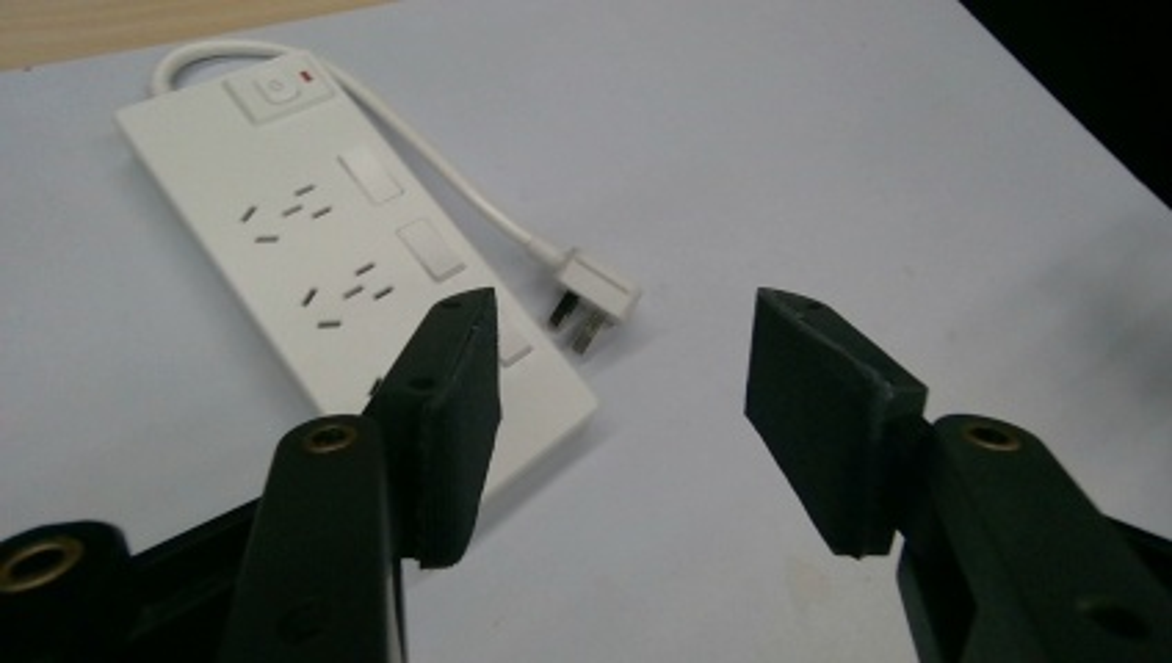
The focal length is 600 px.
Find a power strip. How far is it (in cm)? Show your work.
Pixel: (338, 252)
Edge pixels: (267, 336), (432, 201)
Apparent size = √((432 − 267)² + (336 − 201)²) = 213 px
True size ≈ 8.4 cm
Depth = focal length × true size / apparent size = 600 × 8.4 / 213 = 23.7 cm
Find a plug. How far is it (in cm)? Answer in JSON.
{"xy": [603, 294], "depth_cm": 24.5}
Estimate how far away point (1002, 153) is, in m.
0.407
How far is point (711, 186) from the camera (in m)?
0.326
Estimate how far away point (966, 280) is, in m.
0.346
